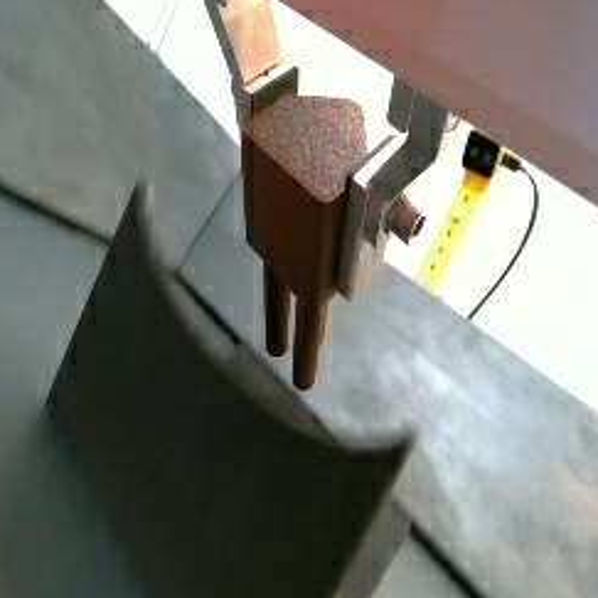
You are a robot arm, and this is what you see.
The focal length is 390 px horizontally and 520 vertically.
Query: In this picture, how far from the camera is the point at 134,370 (cm)? Just the number.
Result: 12.9
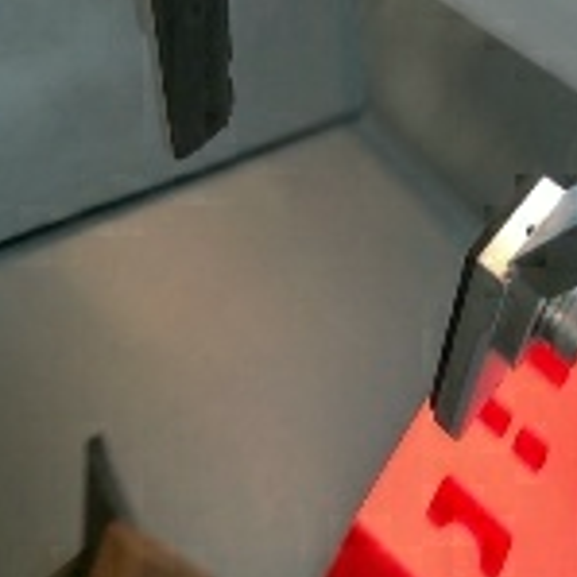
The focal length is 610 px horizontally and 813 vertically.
Query: In this picture, how far from the camera is the point at 160,164 (cm)? Just the number.
Result: 45.7
